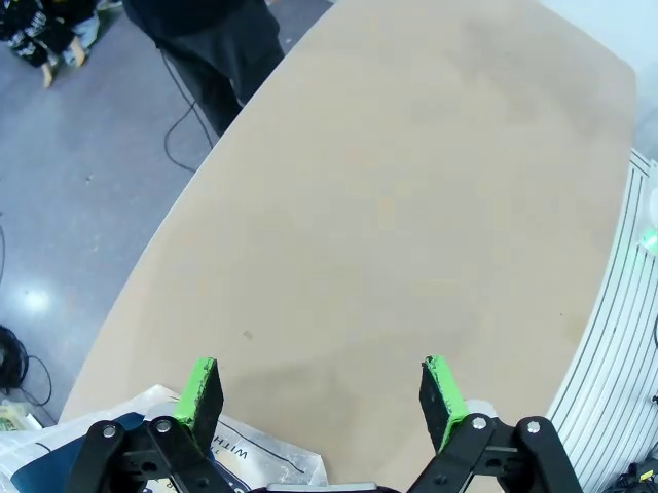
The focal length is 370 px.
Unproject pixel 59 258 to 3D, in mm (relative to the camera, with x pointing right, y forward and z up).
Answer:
(-1318, 1422, 40)

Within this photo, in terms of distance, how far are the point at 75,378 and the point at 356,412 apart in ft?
5.079

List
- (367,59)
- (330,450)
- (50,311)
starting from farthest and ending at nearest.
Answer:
(50,311) → (367,59) → (330,450)

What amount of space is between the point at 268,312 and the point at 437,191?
0.911ft

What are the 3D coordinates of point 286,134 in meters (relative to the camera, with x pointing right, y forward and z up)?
(-0.071, 0.504, 0.190)

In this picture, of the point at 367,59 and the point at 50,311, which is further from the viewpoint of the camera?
the point at 50,311

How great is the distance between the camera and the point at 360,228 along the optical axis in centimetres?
48.0

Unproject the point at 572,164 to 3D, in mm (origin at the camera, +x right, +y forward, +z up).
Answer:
(380, 499, 165)

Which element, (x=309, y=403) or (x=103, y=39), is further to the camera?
(x=103, y=39)

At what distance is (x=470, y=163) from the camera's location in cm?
49.6

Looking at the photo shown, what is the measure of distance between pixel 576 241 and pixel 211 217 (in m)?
0.532

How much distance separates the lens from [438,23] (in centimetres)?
54.7

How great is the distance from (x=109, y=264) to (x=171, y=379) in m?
1.243

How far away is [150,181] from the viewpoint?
146.0 cm

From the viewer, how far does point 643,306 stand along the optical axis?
56.8 centimetres

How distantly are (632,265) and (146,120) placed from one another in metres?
1.914

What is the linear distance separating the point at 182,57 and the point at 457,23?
71.6cm

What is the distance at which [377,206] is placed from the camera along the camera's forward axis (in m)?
0.485

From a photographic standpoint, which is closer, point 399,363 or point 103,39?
point 399,363

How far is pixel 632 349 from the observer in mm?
532

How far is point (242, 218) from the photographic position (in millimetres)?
483

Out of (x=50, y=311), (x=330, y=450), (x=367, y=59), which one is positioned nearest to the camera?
(x=330, y=450)

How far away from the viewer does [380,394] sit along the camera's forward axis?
1.450 feet
